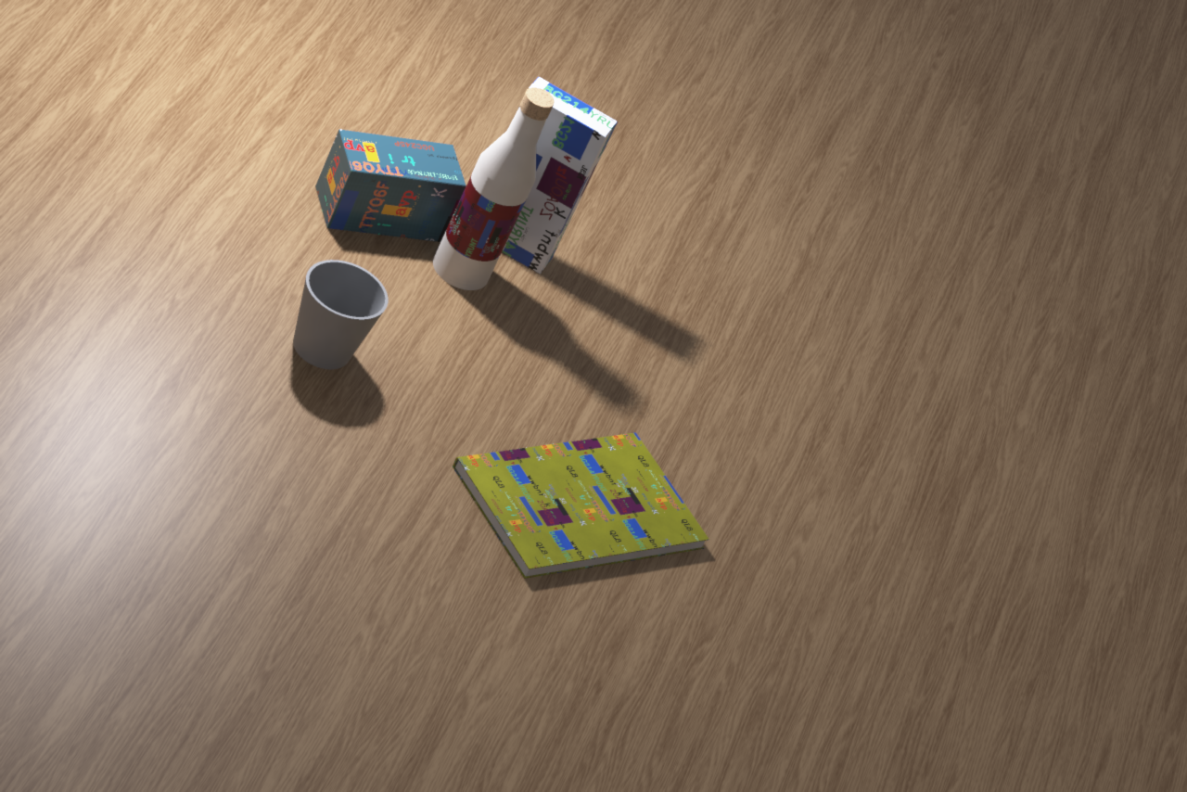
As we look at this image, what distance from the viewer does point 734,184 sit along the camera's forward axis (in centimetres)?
371.1

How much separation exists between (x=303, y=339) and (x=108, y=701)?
520 mm

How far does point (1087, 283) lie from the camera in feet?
12.557

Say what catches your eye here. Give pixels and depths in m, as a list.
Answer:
- box (389, 185): 3.365 m
- book (580, 504): 3.199 m

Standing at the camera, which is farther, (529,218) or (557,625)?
(529,218)

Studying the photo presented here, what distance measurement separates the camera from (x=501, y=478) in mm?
3184

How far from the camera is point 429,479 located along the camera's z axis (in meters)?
3.167

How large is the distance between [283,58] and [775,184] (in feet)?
1.877

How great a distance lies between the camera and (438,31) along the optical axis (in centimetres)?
371.3

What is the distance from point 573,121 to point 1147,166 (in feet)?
3.254

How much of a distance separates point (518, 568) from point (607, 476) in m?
0.171

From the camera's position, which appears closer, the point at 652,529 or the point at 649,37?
the point at 652,529

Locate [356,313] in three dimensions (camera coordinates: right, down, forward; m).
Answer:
(-0.229, -0.079, 3.246)

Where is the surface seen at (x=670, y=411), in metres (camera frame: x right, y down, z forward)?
(0.078, 0.015, 3.376)

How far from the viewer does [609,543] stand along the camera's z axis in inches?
124.93

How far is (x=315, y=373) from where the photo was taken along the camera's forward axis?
321.7cm

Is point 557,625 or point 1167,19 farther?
point 1167,19

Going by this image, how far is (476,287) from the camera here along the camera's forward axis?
3399mm
